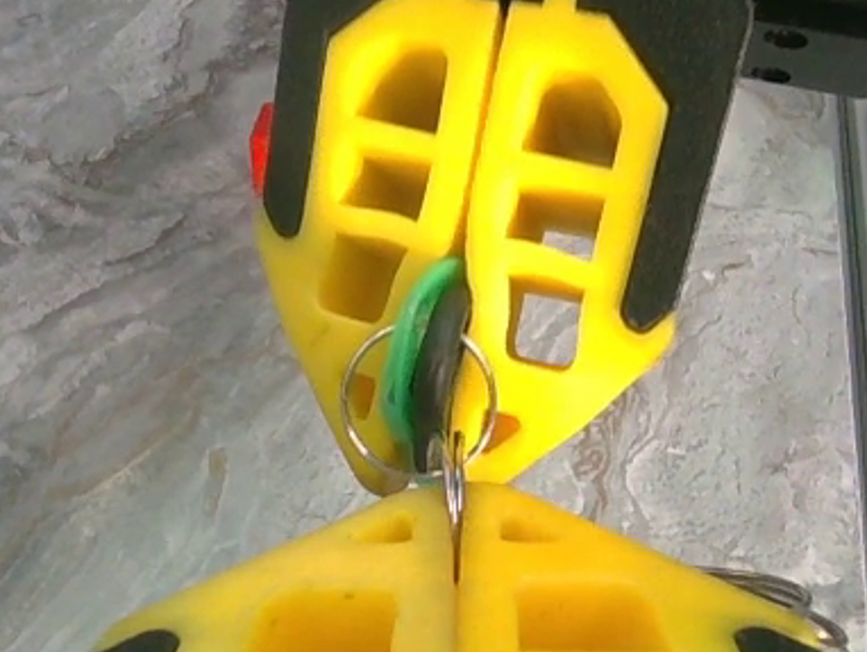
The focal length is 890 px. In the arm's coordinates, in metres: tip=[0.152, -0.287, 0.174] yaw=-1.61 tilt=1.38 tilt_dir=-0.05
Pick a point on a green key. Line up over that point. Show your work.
Green key: at (427, 350)
Where the gripper would land: below the image
Error right in the image ≈ -0.003 m
Error up in the image ≈ 0.018 m
Image right, in the arm's axes = (cos(yaw), sin(yaw)) = (cos(-1.61), sin(-1.61)) = (-0.039, -0.999)
Image up, in the arm's axes = (-sin(yaw), cos(yaw)) = (0.999, -0.039)
Move = error right * image right + error up * image up = -0.003 * (-0.039, -0.999) + 0.018 * (0.999, -0.039) = (0.018, 0.002) m
Goal = tip + move = (0.152, -0.287) + (0.018, 0.002) = (0.170, -0.285) m
Length of the move = sqrt(0.018^2 + 0.002^2) = 0.018 m
Lined up to begin with (within 0.02 m)? 0.018 < 0.02, so yes
